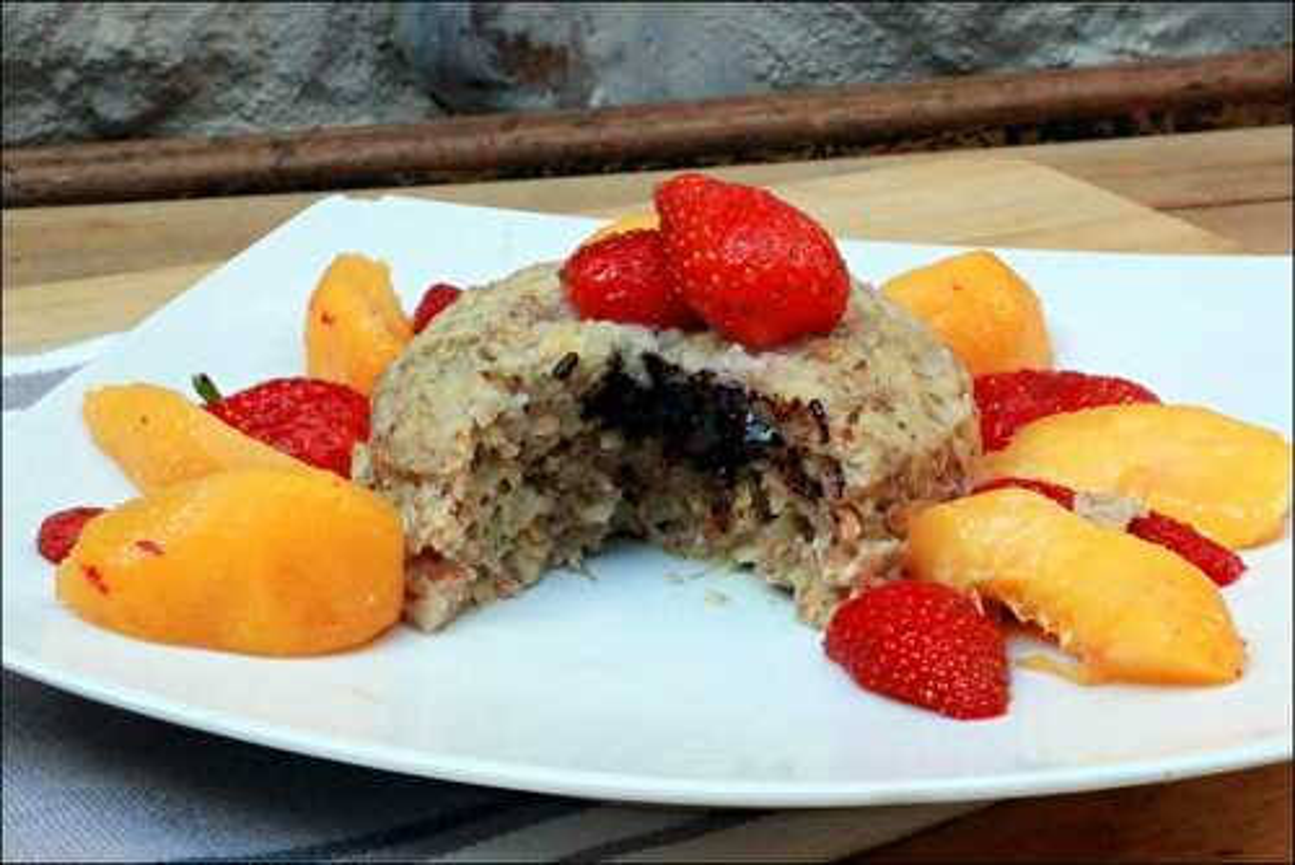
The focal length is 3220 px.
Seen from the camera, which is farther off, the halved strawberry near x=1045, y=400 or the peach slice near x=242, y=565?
the halved strawberry
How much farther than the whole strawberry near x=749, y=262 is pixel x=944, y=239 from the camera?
4.1in
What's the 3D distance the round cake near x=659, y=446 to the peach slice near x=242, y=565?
3.4in
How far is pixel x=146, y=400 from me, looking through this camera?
20.5in
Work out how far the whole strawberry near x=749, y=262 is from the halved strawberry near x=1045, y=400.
3.5in
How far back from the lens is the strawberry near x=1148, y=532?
19.7in
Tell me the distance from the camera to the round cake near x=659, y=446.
20.9in
